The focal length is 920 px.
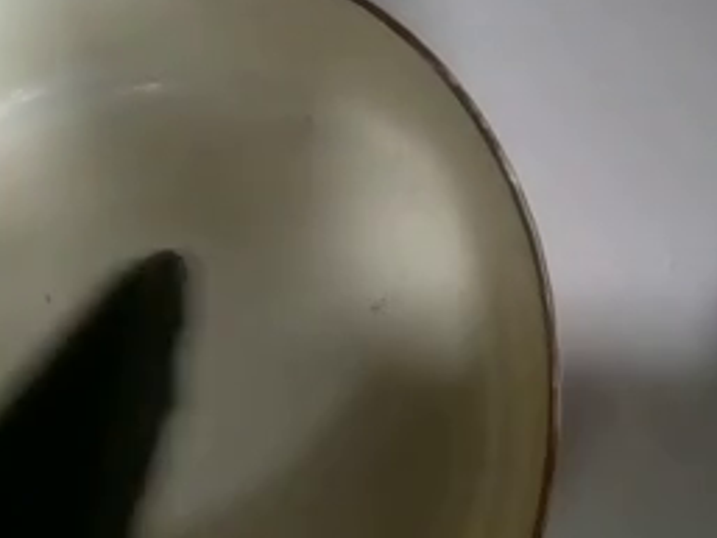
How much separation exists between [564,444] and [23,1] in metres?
0.131

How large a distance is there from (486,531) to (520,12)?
0.101 m

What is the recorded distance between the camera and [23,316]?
18.5 cm

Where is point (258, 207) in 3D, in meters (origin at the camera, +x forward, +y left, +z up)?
(0.183, 0.019, 0.012)

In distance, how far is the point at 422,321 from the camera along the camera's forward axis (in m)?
0.169

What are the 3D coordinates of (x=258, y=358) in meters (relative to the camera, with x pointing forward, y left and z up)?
(0.177, 0.019, -0.017)

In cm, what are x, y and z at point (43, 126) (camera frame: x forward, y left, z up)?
(19.1, 6.2, 2.8)

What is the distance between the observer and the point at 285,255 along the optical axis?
0.590 ft

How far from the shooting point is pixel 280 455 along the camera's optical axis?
17.2 cm

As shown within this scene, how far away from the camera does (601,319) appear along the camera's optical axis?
0.526 ft

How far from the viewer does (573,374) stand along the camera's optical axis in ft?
0.522

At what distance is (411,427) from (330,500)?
2.0cm

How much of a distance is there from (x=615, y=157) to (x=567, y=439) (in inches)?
2.10

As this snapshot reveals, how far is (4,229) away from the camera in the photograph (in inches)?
7.47

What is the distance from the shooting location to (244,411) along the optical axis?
0.576 ft

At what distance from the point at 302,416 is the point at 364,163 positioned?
0.050m

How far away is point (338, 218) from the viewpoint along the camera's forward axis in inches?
6.99

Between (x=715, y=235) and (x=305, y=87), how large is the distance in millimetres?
82
